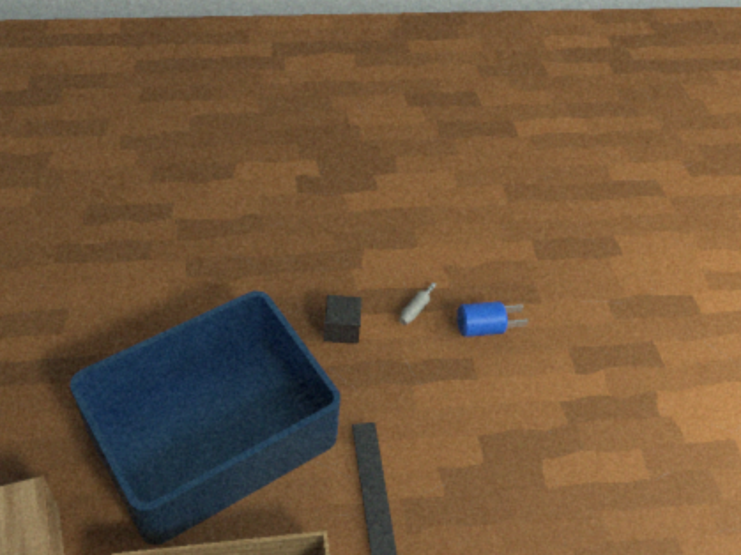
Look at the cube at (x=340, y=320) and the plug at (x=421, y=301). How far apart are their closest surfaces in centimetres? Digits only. 3
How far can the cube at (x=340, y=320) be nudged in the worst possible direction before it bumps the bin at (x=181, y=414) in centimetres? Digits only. 3
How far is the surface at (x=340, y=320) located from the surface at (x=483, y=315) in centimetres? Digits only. 10
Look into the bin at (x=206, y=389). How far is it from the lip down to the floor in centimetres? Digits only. 4
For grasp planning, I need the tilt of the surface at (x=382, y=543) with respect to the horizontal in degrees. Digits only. 0
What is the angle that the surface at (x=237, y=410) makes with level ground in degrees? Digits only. 0
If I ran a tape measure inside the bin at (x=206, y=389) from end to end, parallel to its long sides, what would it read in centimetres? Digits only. 13
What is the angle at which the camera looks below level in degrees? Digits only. 51
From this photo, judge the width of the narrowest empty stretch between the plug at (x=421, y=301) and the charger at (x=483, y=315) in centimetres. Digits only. 2
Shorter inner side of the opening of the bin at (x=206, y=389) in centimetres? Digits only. 9
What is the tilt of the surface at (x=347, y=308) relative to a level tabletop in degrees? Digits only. 0
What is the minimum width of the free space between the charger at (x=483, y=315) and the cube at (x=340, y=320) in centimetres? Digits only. 7
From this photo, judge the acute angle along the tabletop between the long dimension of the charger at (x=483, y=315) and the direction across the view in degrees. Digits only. 9
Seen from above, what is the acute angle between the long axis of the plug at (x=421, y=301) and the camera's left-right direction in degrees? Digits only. 55
